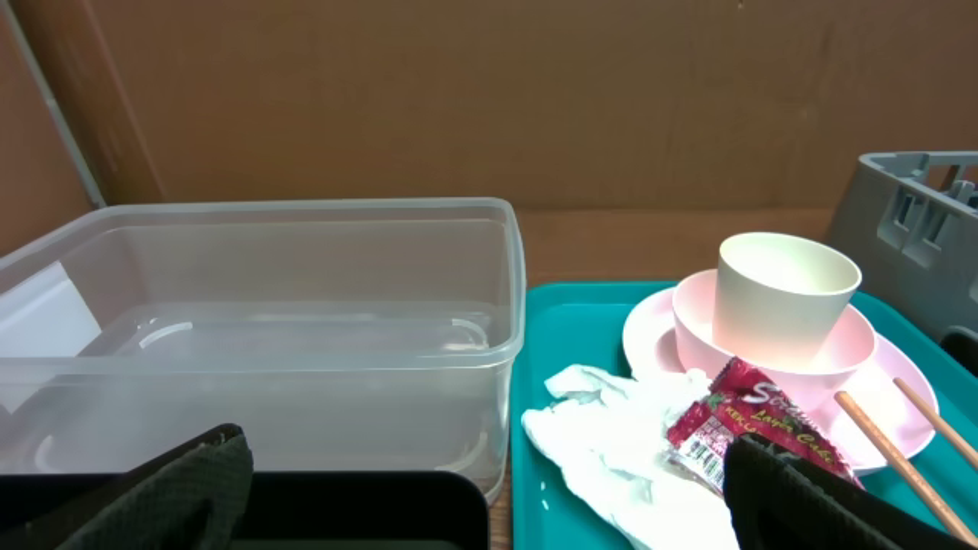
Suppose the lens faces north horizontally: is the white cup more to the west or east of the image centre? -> east
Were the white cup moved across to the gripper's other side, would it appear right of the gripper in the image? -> no
